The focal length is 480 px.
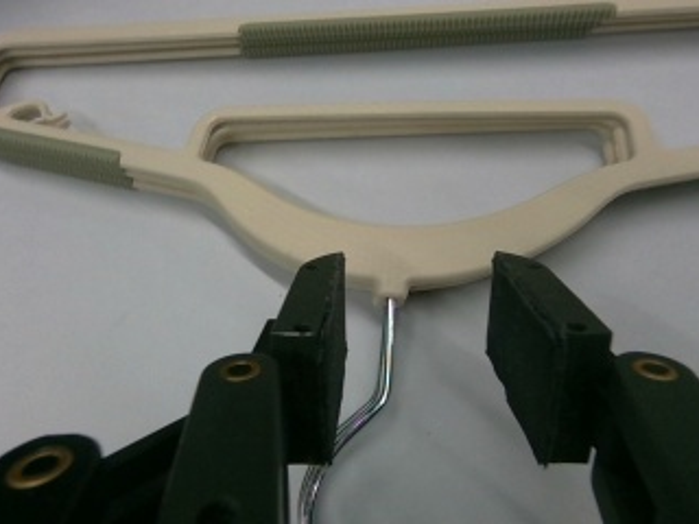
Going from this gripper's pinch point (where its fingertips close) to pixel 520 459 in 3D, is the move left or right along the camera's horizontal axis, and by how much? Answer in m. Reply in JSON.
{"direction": "right", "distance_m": 0.027}

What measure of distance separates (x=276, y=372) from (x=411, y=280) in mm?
75

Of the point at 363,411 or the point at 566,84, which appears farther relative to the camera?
the point at 566,84

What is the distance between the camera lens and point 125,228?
176 mm

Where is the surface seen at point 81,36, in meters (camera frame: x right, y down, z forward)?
(-0.124, -0.105, 0.227)

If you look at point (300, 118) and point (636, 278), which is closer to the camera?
point (636, 278)

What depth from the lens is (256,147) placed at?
186 mm

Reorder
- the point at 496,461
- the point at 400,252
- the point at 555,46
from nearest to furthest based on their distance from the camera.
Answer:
the point at 496,461
the point at 400,252
the point at 555,46

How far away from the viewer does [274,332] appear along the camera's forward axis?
0.076 metres

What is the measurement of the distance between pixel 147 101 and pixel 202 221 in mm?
76

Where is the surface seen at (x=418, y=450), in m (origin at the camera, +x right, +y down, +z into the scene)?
(0.018, 0.049, 0.121)

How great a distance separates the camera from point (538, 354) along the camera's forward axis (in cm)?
7.7

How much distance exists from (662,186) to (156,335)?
0.168 metres

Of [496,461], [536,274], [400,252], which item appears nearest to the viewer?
[536,274]

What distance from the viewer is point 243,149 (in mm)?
186

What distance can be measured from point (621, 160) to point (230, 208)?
13.1cm

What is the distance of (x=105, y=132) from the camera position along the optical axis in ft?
0.672

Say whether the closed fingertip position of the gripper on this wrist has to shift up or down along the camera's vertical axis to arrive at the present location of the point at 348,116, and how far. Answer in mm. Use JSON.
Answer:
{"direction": "up", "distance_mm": 62}

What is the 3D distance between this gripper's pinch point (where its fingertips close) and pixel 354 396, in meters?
0.038

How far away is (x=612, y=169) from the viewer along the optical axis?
14.5 centimetres

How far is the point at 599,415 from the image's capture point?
7.1 cm

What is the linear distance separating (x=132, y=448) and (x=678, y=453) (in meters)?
0.069

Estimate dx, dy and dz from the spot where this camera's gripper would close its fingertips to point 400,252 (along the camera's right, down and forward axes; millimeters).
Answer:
(0, -11, 32)

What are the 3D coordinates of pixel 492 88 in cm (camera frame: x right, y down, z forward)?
(5.6, -6.8, 18.1)

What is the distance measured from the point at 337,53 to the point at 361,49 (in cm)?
1.1

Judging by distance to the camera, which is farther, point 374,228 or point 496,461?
point 374,228

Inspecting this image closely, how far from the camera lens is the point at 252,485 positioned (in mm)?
51
